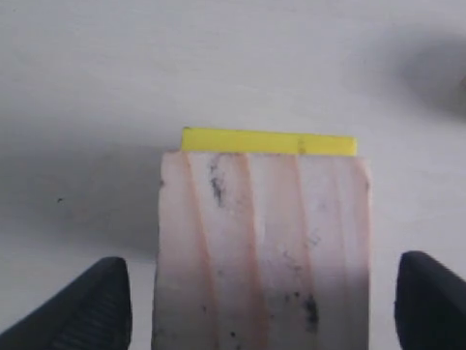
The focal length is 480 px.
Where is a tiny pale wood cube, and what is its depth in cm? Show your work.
Pixel: (262, 291)
Endpoints: (158, 259), (368, 270)
Apparent size = sqrt((368 - 158)^2 + (270 - 259)^2) = 210 px
Actual size ≈ 4.8 cm
Distance = focal length * actual size / apparent size = 480 * 4.8 / 210 = 11.0 cm
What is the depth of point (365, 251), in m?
0.11
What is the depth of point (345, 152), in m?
0.16
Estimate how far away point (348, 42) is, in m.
0.31
